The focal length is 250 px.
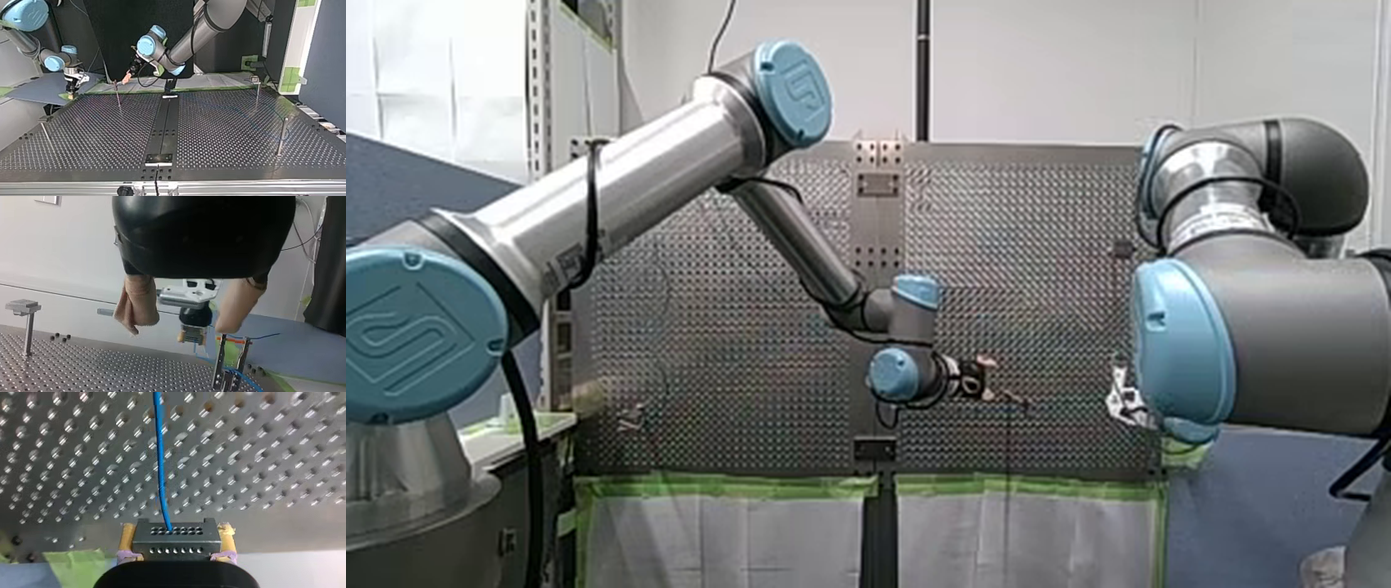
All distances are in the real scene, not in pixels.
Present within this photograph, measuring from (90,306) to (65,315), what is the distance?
10.9 cm

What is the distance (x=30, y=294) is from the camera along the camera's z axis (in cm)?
106.7

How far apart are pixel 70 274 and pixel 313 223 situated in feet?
4.343

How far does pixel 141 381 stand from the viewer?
49.2 centimetres

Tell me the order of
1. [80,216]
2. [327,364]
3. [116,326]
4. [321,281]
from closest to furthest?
[327,364], [116,326], [321,281], [80,216]

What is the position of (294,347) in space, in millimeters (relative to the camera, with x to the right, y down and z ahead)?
(435, 168, 916)

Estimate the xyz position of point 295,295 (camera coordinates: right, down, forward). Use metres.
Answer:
(0.657, -0.036, 1.364)

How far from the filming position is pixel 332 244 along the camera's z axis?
1.180m

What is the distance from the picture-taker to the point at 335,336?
3.547 feet

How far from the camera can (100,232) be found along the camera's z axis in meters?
1.317

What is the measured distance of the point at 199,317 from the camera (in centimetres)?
52.6

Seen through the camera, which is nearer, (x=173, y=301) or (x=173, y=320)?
(x=173, y=301)

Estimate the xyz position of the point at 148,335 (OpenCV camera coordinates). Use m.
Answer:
(-0.124, 0.149, 1.103)

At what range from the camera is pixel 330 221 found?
122.7cm

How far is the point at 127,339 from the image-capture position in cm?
109.7

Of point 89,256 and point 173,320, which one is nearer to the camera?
point 173,320

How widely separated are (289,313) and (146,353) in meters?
1.005

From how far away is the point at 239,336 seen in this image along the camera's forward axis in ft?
3.102

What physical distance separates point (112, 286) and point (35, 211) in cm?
53.7

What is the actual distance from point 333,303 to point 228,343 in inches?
25.54

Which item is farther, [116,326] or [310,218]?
[310,218]

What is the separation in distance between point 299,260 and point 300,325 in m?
0.395

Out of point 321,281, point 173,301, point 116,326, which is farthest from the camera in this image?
point 321,281
